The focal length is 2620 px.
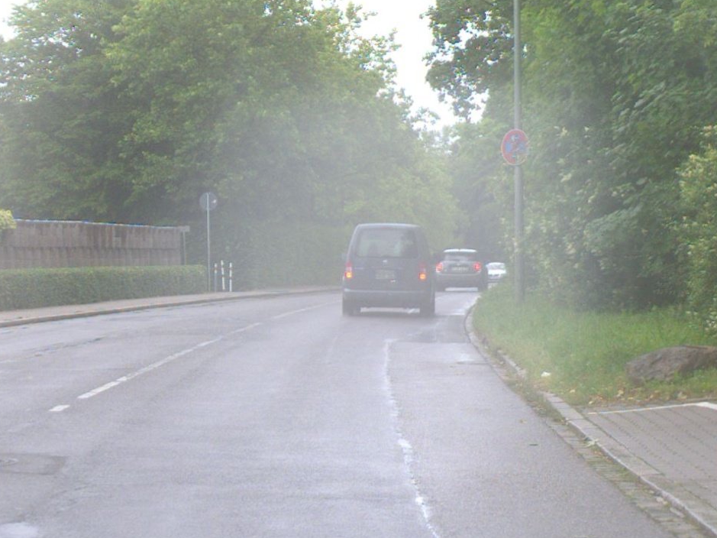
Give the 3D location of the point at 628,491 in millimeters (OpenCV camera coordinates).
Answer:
(1653, 1344, 15995)

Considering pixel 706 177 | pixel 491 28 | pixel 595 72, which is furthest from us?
pixel 491 28

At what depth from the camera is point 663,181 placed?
36.4m

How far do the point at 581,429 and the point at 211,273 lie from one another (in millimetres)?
59292

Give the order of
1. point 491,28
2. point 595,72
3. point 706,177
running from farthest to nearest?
point 491,28 → point 595,72 → point 706,177

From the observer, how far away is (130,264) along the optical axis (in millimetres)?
72949

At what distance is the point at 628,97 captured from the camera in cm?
3719

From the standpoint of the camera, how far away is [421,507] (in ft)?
48.8

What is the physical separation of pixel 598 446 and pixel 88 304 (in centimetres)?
4443

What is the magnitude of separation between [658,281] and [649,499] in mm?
21000

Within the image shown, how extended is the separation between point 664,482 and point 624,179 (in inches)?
814

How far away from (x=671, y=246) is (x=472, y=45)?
3789 cm

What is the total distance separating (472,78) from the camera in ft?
226

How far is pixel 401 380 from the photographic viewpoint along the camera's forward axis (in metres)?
27.8

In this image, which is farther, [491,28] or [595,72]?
[491,28]

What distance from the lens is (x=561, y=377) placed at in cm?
2659

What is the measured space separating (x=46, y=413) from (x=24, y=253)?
130 ft

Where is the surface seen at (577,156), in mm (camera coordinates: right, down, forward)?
(3174, -1617, 37881)

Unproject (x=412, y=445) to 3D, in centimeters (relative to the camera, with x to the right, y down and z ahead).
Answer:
(39, 126, 1883)

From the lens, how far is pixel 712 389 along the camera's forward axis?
73.8 ft

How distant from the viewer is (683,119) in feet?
105

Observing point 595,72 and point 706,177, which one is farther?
point 595,72
